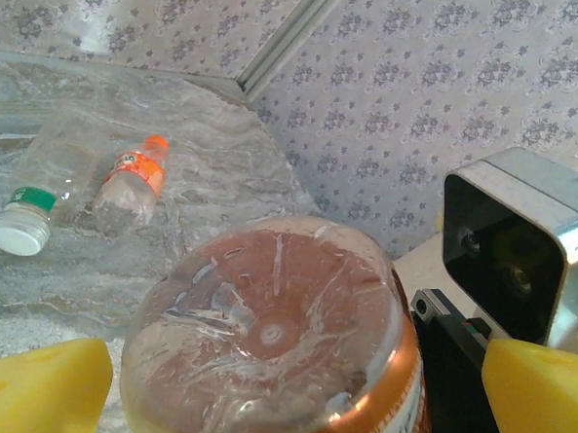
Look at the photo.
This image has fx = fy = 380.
Depth-wise, which is further back, the point at (446, 410) or the point at (554, 90)?
the point at (554, 90)
What distance separates the point at (3, 81) from the point at (100, 223)?
20.3 cm
How far does the camera sit from the point at (3, 81)?
42.4 cm
camera to the point at (142, 296) distance pls
40.1 cm
The point at (461, 420) is less than 23 cm from camera, true? True or false?
true
What's the distance from my viewpoint to the point at (100, 223)?
39.7 cm
